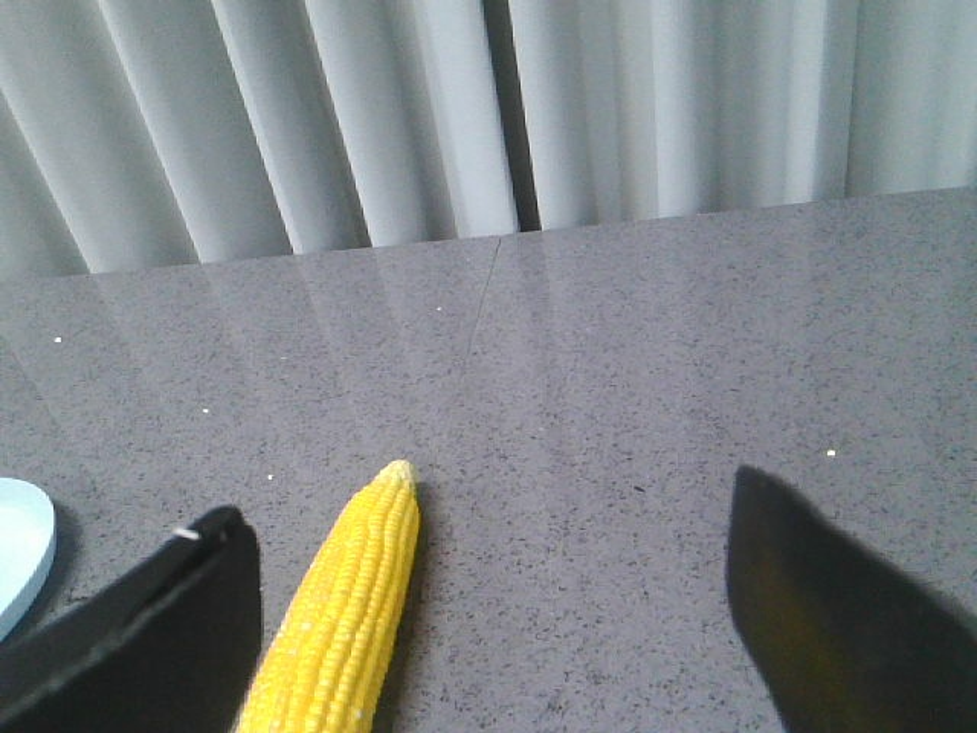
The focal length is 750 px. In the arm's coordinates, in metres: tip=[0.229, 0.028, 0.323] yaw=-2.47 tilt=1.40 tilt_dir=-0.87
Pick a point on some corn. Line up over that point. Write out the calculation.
Corn: at (316, 683)
Spot straight below the gripper: below the picture
Error right in the picture ≈ -0.103 m
Error up in the picture ≈ 0.105 m
Picture right, in the arm's axes = (cos(yaw), sin(yaw)) = (cos(-2.47), sin(-2.47)) = (-0.783, -0.622)
Picture up, in the arm's axes = (-sin(yaw), cos(yaw)) = (0.622, -0.783)
Move = error right * picture right + error up * picture up = -0.103 * (-0.783, -0.622) + 0.105 * (0.622, -0.783) = (0.146, -0.018) m
Goal = tip + move = (0.229, 0.028) + (0.146, -0.018) = (0.375, 0.010) m
Length of the move = sqrt(0.146^2 + (-0.018)^2) = 0.147 m
Lined up before moving (within 0.02 m)? 0.147 >= 0.02, so no
